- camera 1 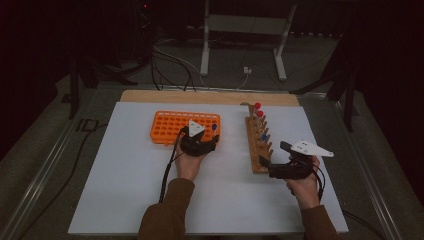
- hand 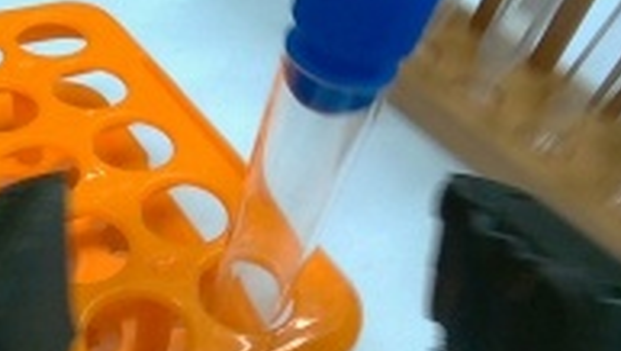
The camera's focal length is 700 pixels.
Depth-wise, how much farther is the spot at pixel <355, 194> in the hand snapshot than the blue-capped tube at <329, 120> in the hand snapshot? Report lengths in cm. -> by 13.9 cm
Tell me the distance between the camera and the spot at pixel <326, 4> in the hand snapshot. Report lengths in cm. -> Depth: 8.0 cm.
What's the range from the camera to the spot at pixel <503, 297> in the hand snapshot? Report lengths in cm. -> It's 8.7 cm away.
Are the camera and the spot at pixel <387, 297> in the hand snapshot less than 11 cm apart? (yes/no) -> no
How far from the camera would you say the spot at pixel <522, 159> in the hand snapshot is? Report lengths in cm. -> Its depth is about 24.0 cm.
